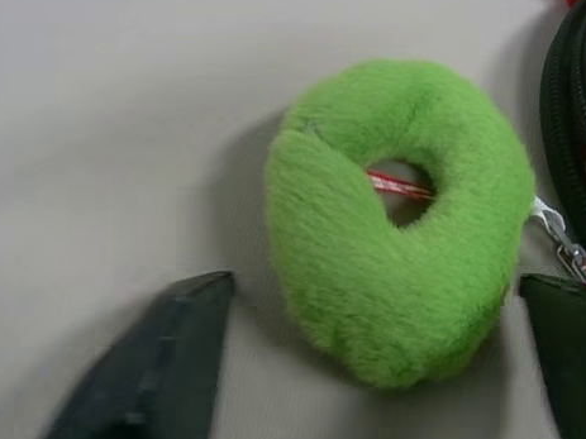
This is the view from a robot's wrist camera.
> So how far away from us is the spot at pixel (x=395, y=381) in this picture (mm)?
88 mm
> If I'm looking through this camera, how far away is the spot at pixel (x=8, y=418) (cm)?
8.8 cm
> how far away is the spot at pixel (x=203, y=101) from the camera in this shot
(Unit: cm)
12.3 cm
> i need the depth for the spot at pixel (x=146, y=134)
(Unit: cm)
11.8 cm
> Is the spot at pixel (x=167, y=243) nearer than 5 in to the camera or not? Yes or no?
Yes
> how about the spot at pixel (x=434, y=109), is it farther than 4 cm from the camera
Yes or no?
Yes
